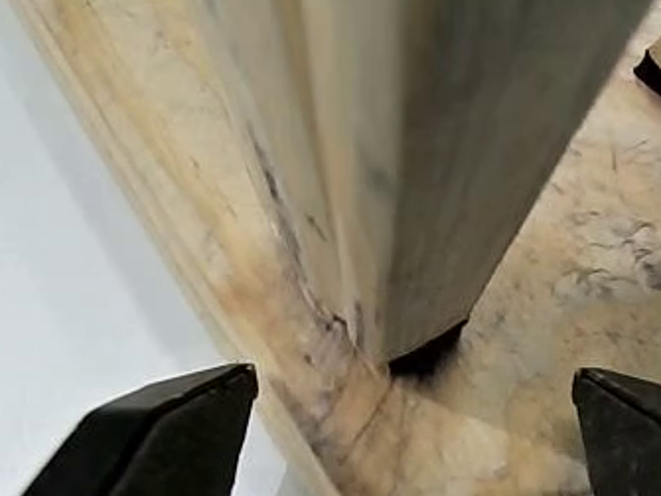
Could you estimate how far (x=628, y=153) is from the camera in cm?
14.3

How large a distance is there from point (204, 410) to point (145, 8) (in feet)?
0.453

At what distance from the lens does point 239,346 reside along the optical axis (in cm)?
11.9

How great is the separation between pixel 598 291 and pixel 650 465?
0.178 feet

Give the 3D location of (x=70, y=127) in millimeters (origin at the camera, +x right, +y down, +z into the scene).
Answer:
(-68, -30, 183)

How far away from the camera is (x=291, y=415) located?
0.108 meters

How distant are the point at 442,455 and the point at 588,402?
31mm

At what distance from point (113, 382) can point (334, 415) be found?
5.3cm

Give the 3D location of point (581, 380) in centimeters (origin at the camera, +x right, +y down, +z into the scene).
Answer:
(3.7, 1.9, 8.3)

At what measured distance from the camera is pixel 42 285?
5.90 inches

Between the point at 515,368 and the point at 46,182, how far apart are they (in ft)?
0.418

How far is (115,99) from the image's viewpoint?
0.540 ft

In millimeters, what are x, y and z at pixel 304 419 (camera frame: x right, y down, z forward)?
(-5, 31, 107)

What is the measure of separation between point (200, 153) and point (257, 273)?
0.038 metres

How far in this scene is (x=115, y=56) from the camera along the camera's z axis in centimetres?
17.5

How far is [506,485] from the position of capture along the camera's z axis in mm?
95

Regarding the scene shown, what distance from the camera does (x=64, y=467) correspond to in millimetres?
66

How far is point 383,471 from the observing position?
0.328ft
